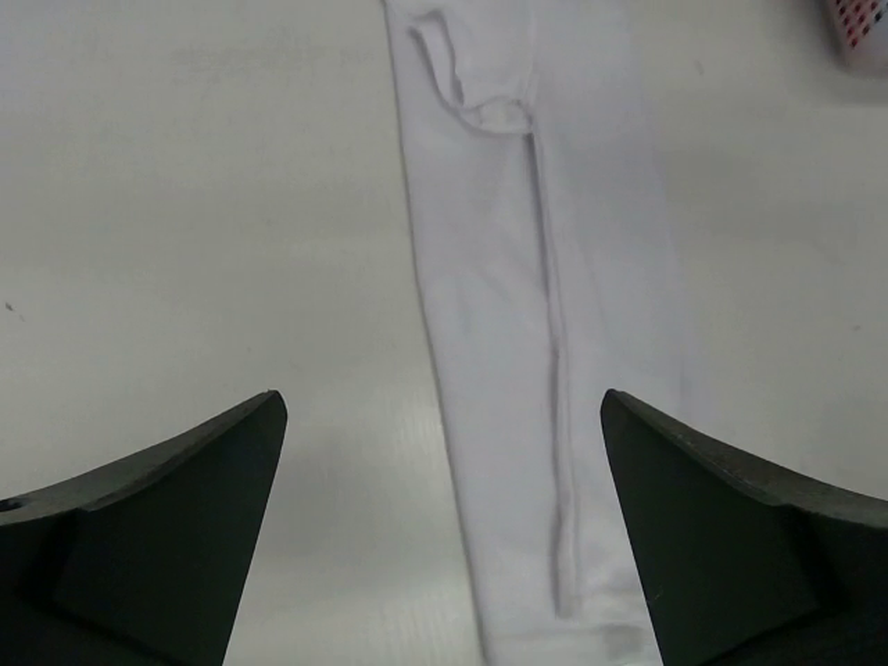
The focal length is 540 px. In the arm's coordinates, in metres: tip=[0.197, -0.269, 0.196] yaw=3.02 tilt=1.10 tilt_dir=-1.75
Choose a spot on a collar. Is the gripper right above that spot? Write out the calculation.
Collar: at (479, 104)
Going straight down, the gripper lands at: (392, 439)
Error right in the image ≈ 0.059 m
Error up in the image ≈ 0.234 m
Image right, in the arm's axes = (cos(yaw), sin(yaw)) = (cos(3.02), sin(3.02)) = (-0.993, 0.121)
Image up, in the arm's axes = (-sin(yaw), cos(yaw)) = (-0.121, -0.993)
Move = error right × image right + error up × image up = 0.059 × (-0.993, 0.121) + 0.234 × (-0.121, -0.993) = (-0.087, -0.225) m
New position = tip + move = (0.197, -0.269) + (-0.087, -0.225) = (0.110, -0.494) m
Length of the move = √((-0.087)² + (-0.225)²) = 0.241 m
Lined up (within 0.02 m)? 0.241 ≥ 0.02, so no
